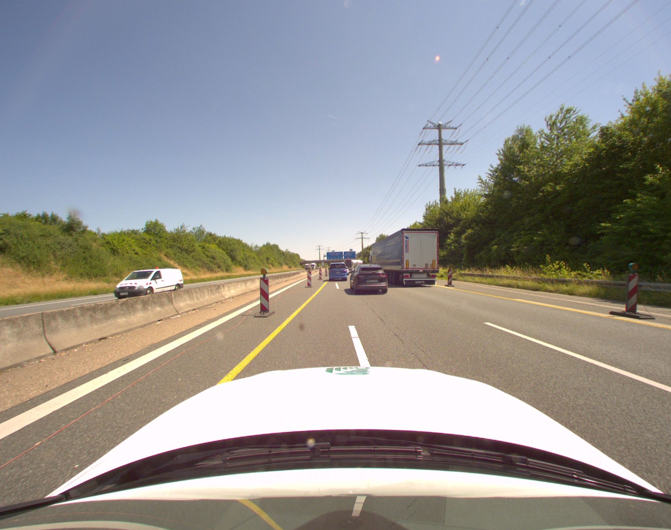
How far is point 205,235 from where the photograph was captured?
78726 mm

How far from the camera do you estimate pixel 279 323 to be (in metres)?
7.32

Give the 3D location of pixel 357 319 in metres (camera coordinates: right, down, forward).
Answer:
(0.62, 1.51, 7.58)

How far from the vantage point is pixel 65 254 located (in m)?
30.6

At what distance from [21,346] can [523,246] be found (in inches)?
1074

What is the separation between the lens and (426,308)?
9.26 meters

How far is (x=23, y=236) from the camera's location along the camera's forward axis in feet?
92.1

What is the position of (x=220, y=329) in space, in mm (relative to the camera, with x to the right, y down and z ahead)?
(-2821, 1556, 6818)

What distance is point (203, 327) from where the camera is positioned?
7056mm

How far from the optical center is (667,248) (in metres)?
11.7

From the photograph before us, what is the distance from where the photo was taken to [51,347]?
5.19 meters

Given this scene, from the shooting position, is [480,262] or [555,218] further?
[480,262]

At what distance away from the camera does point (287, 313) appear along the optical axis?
8928 millimetres

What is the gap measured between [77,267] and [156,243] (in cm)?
1912

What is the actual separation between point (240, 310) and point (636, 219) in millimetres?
19833

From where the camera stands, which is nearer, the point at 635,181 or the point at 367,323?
the point at 367,323

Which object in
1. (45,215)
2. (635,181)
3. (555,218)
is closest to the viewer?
(635,181)

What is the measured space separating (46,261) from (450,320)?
37867 mm

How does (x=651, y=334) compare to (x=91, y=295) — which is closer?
(x=651, y=334)

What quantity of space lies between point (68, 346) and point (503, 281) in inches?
846

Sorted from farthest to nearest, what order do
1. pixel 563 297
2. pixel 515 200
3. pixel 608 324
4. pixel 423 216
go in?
pixel 423 216 → pixel 515 200 → pixel 563 297 → pixel 608 324

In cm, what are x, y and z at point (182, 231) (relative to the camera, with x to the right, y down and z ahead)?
(-3179, -695, 5777)

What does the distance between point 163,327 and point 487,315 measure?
8.92 meters
